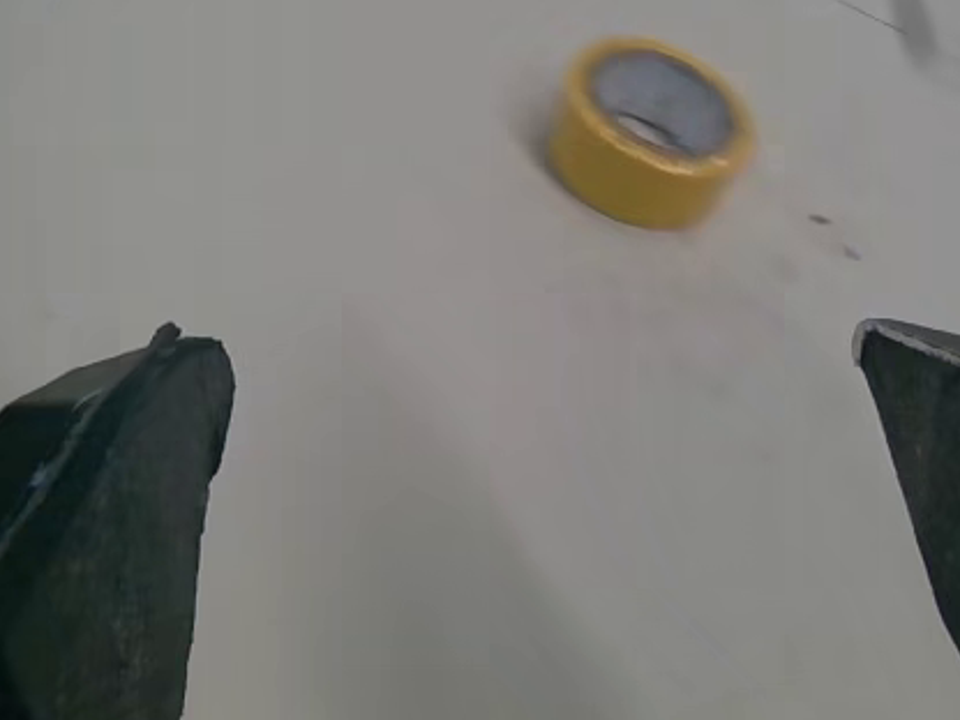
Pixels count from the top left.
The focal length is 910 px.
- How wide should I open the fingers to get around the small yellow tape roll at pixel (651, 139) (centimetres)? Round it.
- 4 cm.
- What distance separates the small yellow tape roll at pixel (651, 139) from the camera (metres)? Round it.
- 0.21 m.
